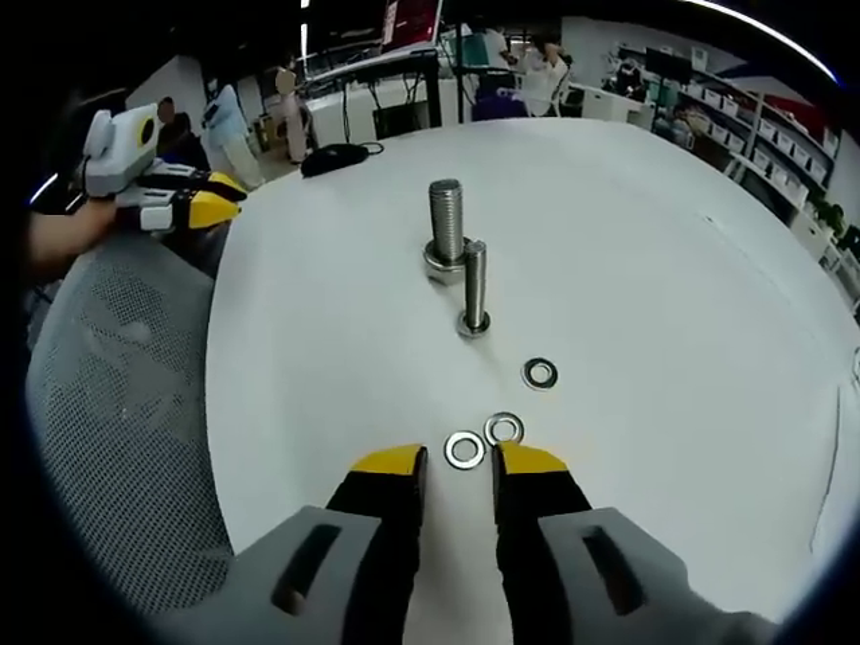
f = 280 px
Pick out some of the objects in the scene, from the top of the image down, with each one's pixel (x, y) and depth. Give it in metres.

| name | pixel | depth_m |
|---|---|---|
| black computer mouse | [327, 159] | 0.351 |
| silver metal bolt | [445, 195] | 0.144 |
| silver metal bolt | [475, 320] | 0.154 |
| metal washer | [457, 437] | 0.125 |
| metal washer | [491, 440] | 0.123 |

